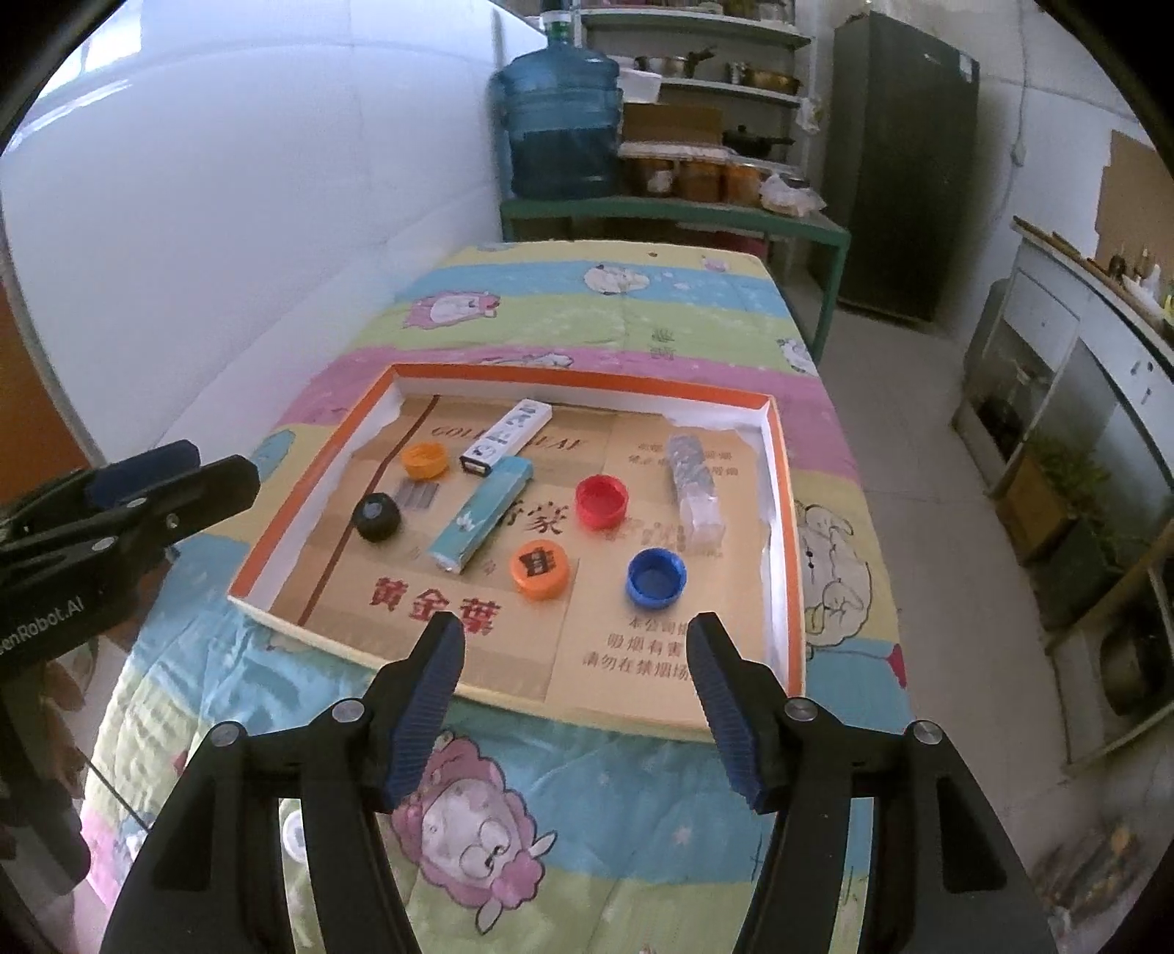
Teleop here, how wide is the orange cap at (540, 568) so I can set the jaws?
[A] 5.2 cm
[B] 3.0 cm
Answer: B
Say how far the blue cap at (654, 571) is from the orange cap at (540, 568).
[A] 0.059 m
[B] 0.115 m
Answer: A
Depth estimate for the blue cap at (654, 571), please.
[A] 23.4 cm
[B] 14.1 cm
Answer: A
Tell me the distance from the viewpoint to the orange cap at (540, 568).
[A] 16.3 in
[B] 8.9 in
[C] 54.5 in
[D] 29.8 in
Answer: B
